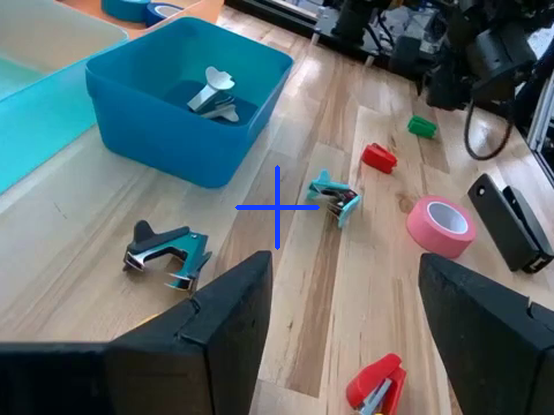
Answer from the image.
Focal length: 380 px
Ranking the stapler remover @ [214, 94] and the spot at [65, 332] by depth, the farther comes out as the stapler remover @ [214, 94].
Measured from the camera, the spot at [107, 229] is 0.266 m away.
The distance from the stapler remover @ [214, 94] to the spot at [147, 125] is 0.113 m.
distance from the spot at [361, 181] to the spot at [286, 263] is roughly 0.153 m
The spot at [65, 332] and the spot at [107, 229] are 0.077 m apart.
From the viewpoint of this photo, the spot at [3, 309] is 0.211 m away.
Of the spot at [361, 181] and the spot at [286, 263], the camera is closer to the spot at [286, 263].
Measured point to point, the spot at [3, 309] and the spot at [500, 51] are 0.510 m apart.
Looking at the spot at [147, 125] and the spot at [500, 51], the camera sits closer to the spot at [147, 125].
